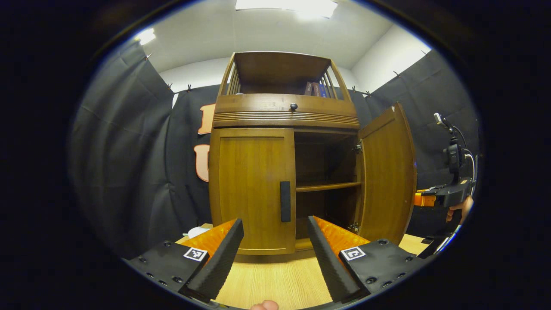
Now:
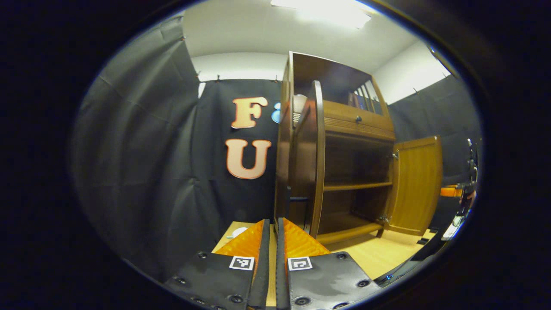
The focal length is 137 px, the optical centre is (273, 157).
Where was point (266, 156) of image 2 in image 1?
hidden
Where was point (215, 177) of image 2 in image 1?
[189, 182]
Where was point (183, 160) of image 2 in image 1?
[158, 167]
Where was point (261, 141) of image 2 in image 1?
hidden
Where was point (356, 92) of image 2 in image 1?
[320, 81]
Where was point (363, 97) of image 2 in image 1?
[325, 85]
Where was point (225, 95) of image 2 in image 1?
[194, 103]
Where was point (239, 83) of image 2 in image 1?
[207, 90]
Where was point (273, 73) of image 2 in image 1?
hidden
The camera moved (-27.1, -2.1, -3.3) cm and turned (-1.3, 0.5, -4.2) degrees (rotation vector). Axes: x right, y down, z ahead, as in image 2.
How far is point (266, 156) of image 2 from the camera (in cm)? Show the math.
Same point in image 1: hidden, so can't triangulate
Depth by eye ≈ 98.9 cm
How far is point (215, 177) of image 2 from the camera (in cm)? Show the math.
Same point in image 1: (189, 182)
Lens distortion: too large to triangulate
Depth by eye ≈ 98.9 cm
